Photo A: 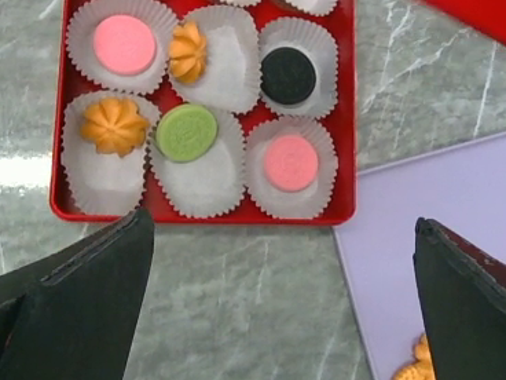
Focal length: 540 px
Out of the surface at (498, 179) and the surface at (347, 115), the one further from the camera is the surface at (498, 179).
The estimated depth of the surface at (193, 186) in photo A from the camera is 40.6 centimeters.
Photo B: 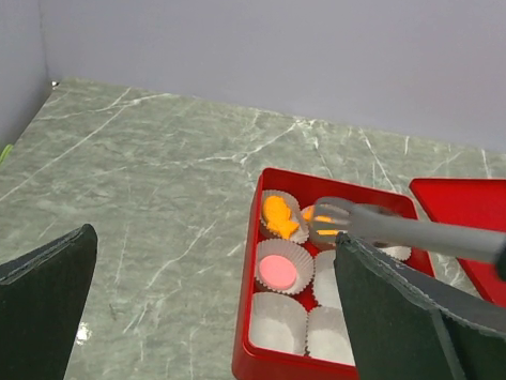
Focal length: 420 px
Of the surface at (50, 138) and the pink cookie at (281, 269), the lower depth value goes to the pink cookie at (281, 269).
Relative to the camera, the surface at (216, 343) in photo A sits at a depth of 40.5 centimeters.
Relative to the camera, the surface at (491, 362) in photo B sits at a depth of 6.3 centimeters.
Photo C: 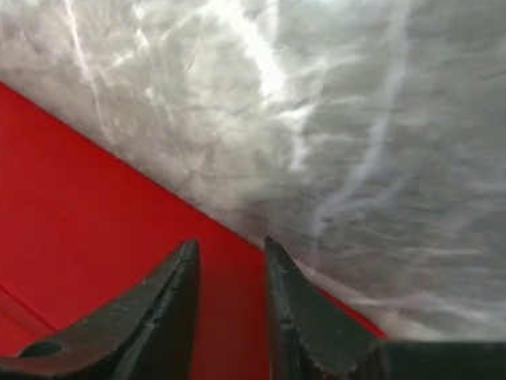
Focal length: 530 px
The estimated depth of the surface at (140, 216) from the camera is 16.5 centimeters.
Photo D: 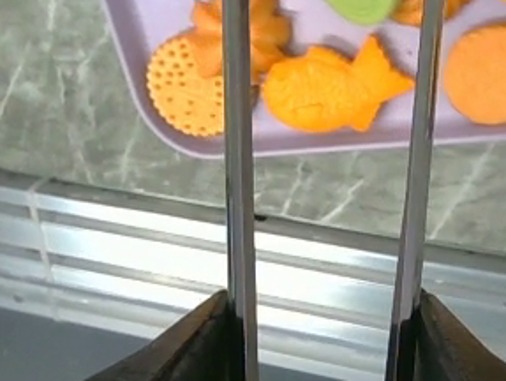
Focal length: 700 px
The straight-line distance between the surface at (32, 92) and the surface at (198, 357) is 29.1 centimeters.
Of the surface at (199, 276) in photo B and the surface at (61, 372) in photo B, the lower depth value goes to the surface at (61, 372) in photo B.
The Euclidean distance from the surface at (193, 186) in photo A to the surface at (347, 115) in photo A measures 12.6 centimeters.
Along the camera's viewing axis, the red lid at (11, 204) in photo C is 15.9 centimeters out.
